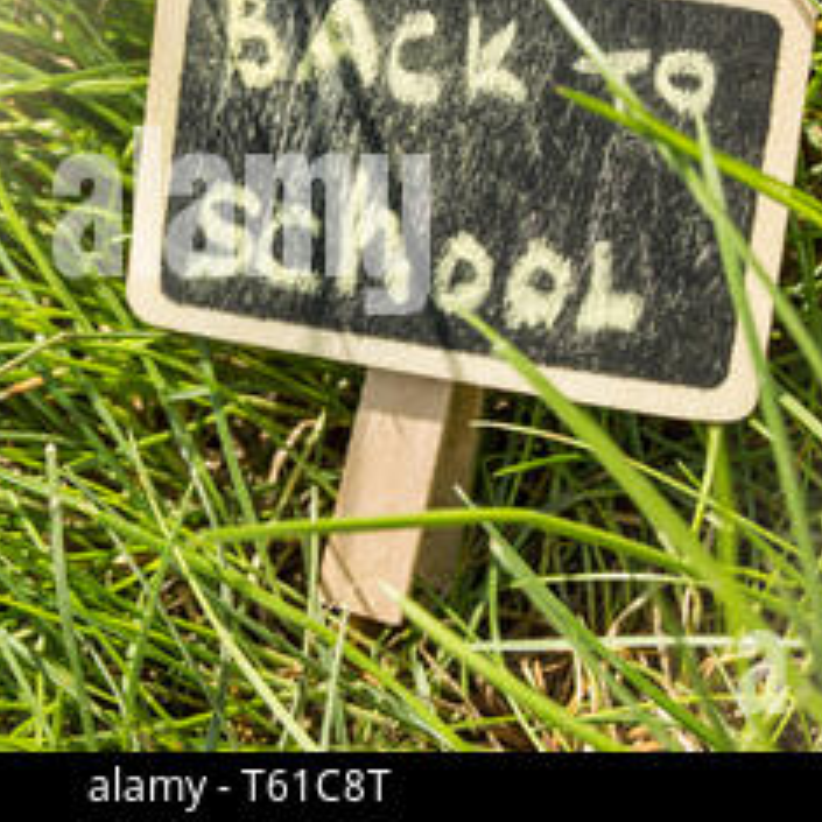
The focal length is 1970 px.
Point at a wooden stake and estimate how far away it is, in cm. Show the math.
Location: (400, 484)
Endpoints: (369, 613), (431, 379)
Size in pixels = sqrt((431 - 369)^2 + (613 - 379)^2) = 242 px
Real size: about 2.6 cm
Distance = focal length * real size / size in pixels = 1970 * 2.6 / 242 = 21.2 cm
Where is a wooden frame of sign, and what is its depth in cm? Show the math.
Location: (494, 176)
Endpoints: (152, 92), (774, 260)
Size in pixels = sqrt((774 - 152)^2 + (260 - 92)^2) = 644 px
Real size: about 6.8 cm
Distance = focal length * real size / size in pixels = 1970 * 6.8 / 644 = 20.8 cm
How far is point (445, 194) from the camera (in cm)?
21.0
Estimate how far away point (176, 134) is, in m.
0.215
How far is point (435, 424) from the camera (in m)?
0.212
